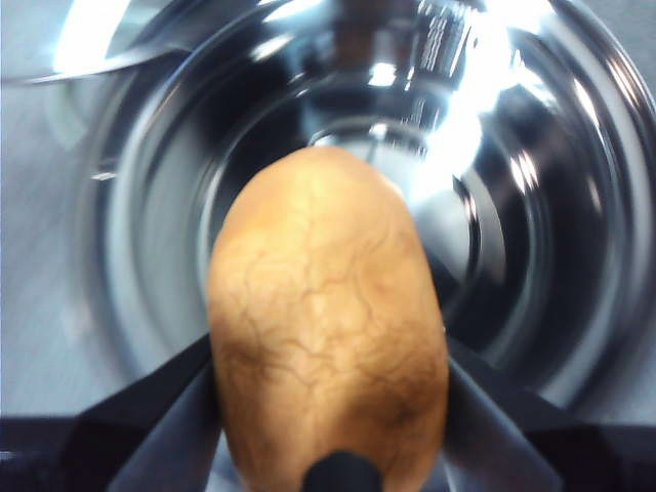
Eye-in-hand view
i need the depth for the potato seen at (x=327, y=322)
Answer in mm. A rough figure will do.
Roughly 83mm from the viewpoint.
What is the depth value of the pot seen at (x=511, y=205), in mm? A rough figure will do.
Roughly 262mm.
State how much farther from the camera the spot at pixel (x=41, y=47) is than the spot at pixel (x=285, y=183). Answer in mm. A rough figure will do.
That's about 262mm.
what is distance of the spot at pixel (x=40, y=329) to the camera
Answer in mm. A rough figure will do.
Around 323mm.
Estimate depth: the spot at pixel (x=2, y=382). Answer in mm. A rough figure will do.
Around 318mm.
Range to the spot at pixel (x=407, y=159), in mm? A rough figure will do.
Roughly 291mm from the viewpoint.
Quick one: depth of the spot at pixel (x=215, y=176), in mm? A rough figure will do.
Approximately 277mm.
